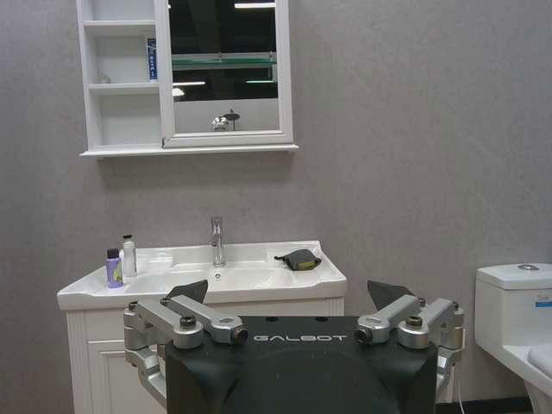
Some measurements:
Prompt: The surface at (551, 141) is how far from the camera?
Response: 1393 millimetres

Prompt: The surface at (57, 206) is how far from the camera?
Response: 1338 millimetres

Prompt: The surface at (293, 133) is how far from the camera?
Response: 1356 millimetres

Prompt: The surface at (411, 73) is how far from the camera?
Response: 1352 millimetres

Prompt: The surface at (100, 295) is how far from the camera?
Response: 900 millimetres

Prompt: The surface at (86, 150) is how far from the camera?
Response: 1323 millimetres

